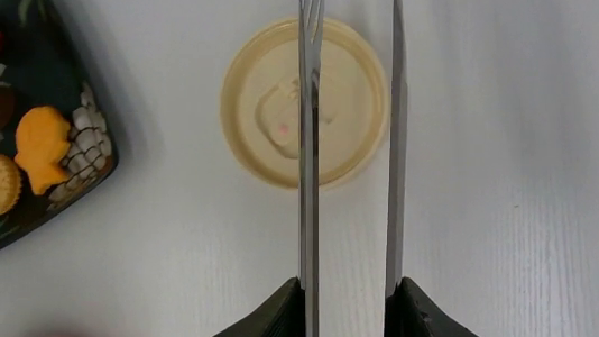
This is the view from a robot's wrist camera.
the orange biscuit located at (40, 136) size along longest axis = 6.4 centimetres
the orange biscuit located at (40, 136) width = 3.5 centimetres
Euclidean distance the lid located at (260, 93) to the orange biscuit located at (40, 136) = 16.4 centimetres
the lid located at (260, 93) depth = 30.4 centimetres
